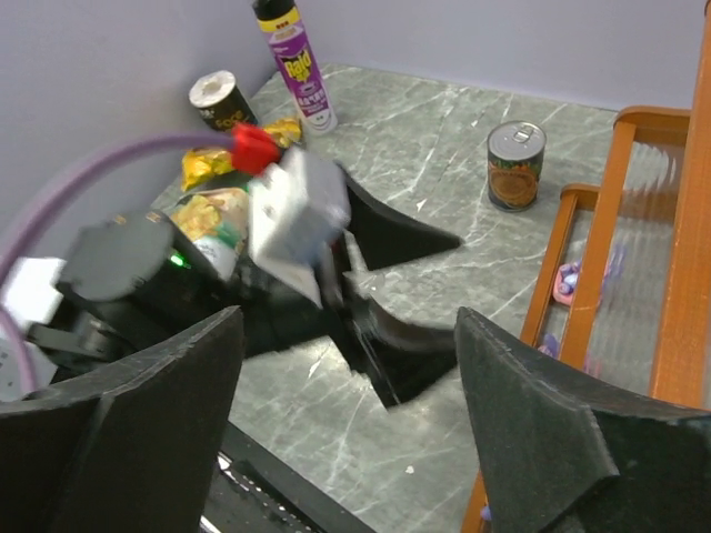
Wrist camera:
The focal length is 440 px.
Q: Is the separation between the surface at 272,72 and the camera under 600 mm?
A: No
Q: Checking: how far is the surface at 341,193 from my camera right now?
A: 213 mm
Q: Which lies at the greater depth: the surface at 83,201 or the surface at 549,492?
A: The surface at 83,201
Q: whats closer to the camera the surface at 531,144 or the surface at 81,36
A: The surface at 531,144
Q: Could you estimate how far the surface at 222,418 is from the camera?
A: 127 mm
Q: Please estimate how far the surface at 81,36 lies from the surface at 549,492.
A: 887 mm
